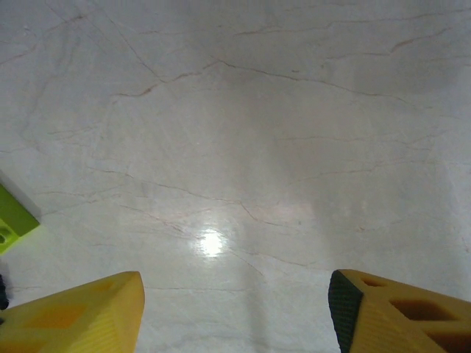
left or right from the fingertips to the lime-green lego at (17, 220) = left
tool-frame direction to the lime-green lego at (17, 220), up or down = down
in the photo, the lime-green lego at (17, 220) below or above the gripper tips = above
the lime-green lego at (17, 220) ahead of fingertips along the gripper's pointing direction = 0.10 m
